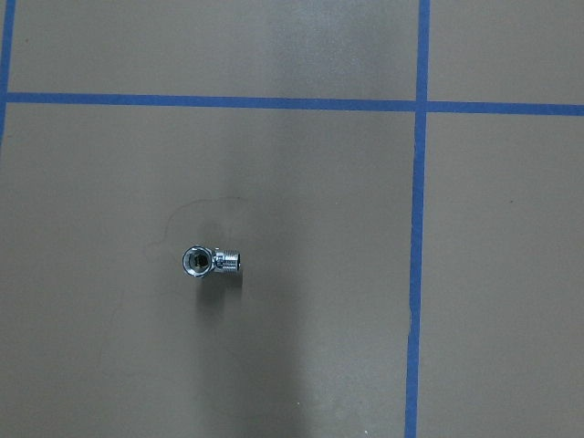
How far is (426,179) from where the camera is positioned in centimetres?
38.0

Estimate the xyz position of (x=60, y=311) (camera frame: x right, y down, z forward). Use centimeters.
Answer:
(-21.6, 8.8, 39.3)

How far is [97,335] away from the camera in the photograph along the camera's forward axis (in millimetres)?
390

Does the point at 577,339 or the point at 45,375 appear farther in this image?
the point at 45,375

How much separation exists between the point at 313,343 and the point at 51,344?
0.244 m

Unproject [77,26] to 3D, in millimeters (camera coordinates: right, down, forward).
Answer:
(-208, -185, 406)

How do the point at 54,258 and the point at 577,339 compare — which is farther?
the point at 54,258

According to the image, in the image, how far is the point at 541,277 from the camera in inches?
14.56

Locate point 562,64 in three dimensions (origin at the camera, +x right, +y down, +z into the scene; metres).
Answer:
(0.244, -0.138, 0.378)

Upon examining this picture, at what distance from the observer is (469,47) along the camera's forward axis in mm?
384

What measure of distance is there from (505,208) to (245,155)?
23.9 centimetres

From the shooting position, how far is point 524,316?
0.369 m

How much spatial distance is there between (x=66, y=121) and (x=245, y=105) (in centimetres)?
17.3

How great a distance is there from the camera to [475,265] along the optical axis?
374mm

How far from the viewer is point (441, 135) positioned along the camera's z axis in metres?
0.381

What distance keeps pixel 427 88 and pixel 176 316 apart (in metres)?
0.310

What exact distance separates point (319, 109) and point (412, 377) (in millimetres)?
255

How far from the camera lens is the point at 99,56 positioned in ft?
1.325

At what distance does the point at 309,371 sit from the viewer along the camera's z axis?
37.7 centimetres

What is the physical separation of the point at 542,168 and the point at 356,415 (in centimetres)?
27.5
